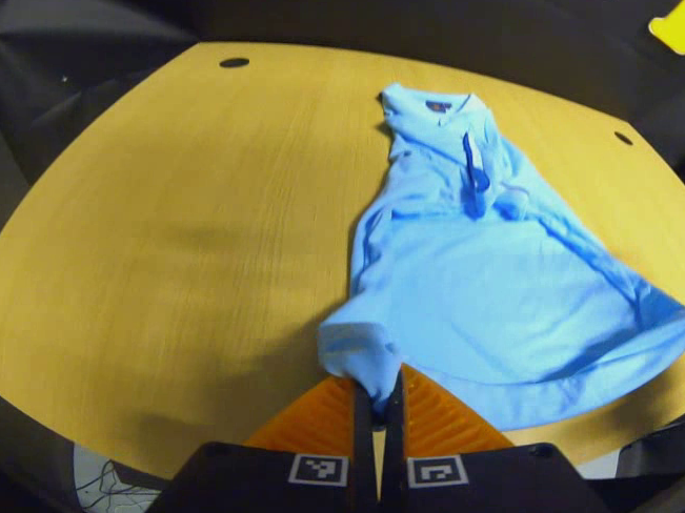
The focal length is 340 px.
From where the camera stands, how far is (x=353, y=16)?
47.0 centimetres

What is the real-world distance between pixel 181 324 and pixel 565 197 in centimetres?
44.0

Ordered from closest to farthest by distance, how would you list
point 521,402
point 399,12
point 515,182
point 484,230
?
point 521,402
point 484,230
point 515,182
point 399,12

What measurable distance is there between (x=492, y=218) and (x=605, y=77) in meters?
0.622

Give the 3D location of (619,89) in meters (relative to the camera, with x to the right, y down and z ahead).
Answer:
(0.643, -0.427, 0.493)

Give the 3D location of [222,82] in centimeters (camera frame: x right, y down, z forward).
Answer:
(-20.0, -30.2, 44.3)

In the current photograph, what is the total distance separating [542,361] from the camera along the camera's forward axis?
210 mm

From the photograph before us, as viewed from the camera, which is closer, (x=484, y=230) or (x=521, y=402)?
(x=521, y=402)

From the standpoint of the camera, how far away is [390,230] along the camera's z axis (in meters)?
0.273

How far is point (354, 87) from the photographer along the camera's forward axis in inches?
18.34

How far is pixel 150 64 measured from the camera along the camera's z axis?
0.521 m

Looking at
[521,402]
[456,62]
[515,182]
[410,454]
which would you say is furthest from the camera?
[456,62]

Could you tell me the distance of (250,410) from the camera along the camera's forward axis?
0.606 ft

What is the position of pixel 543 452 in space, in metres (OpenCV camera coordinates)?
(0.050, 0.063, 0.064)

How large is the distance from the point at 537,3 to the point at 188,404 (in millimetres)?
776

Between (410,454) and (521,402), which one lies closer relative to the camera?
(410,454)

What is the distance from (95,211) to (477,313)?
358mm

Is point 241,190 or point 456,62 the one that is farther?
point 456,62

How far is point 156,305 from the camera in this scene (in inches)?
8.69

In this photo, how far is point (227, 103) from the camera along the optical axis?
40.4 centimetres

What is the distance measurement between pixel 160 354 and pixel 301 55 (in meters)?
0.617

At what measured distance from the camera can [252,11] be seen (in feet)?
1.510

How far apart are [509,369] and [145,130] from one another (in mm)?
480
